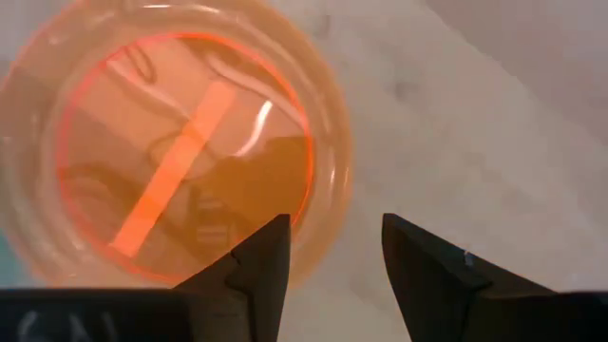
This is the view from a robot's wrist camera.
the depth at the point at (133, 191) in inches? -> 5.9 inches.
the depth at the point at (107, 35) in inches? -> 5.8 inches.
the depth at the point at (82, 233) in inches? -> 5.9 inches.
the depth at the point at (132, 29) in inches? -> 5.8 inches.
the depth at the point at (24, 63) in inches? -> 5.7 inches.
